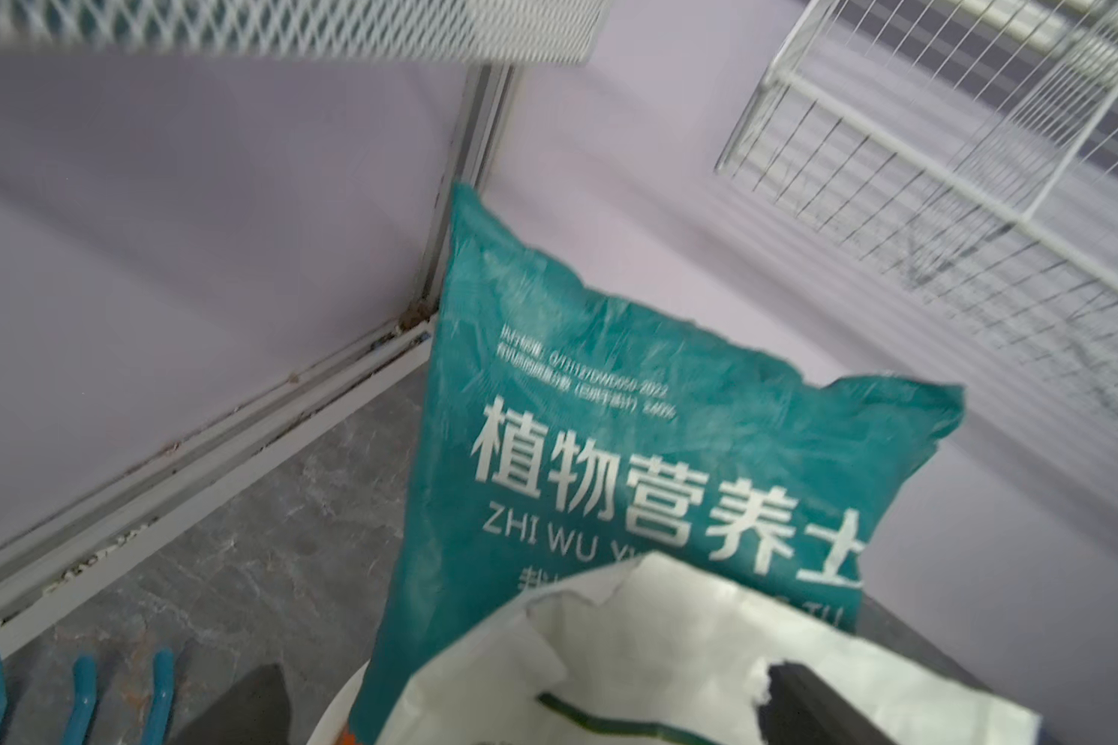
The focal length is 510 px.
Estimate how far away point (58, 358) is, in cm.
27.4
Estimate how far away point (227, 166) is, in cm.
30.1
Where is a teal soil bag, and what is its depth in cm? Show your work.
Location: (616, 437)
Edge pixels: (415, 468), (858, 556)
Span in pixels = √((858 − 415)² + (556 − 468)²) = 452 px
Actual span ≈ 16.2 cm
Depth = focal length × actual span / span in pixels = 510 × 16.2 / 452 = 18.3 cm
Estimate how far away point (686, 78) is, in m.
0.397
